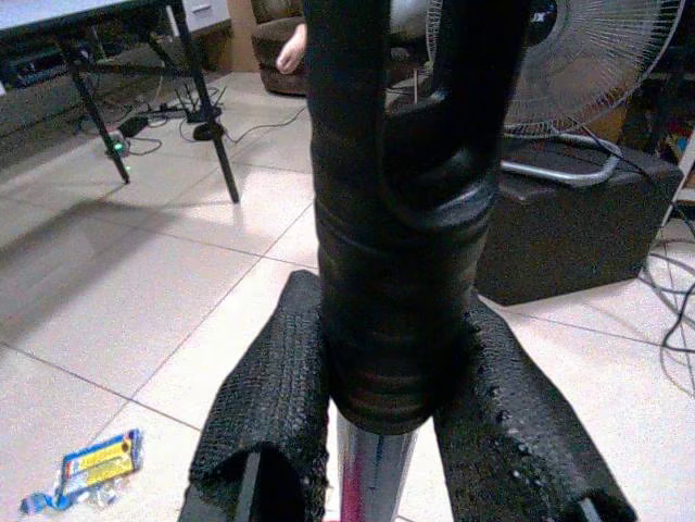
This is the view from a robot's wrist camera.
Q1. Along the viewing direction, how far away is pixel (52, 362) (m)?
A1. 1.061

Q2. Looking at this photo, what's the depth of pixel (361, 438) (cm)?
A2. 9.2

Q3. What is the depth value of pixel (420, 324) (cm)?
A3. 6.4

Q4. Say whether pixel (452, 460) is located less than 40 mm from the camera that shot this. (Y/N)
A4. N

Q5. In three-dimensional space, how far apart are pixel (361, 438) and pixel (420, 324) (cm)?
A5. 4.0

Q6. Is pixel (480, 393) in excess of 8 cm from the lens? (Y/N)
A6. N

